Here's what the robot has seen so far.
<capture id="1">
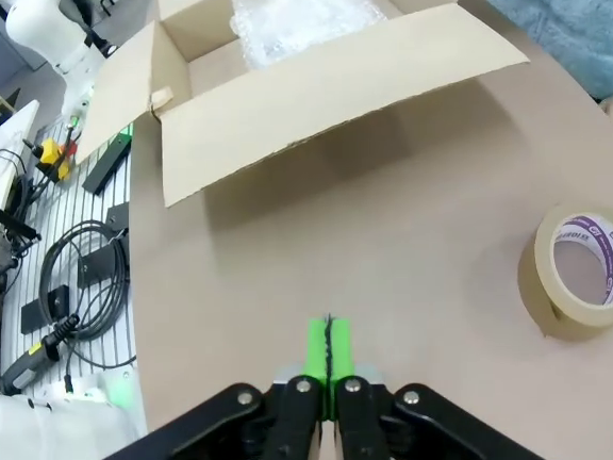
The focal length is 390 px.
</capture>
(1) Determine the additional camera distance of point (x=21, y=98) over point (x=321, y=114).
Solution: 266.7 centimeters
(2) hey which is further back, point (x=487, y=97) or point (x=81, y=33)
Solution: point (x=81, y=33)
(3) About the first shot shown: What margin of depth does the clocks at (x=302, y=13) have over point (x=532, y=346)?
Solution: 17.4 centimeters
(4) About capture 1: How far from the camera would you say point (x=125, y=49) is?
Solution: 48.5 centimeters
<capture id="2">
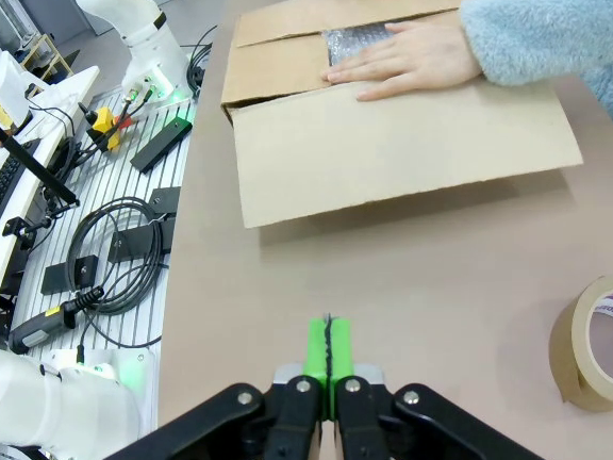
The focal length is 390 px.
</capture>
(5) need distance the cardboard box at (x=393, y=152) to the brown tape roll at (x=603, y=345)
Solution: 27.2 centimeters
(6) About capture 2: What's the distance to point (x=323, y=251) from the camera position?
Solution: 38.4 centimeters
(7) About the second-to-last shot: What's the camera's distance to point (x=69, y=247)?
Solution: 67.0 centimeters
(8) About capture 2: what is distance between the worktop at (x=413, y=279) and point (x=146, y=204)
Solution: 50.9 centimeters
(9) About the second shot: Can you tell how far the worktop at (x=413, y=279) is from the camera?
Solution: 34.5 centimeters
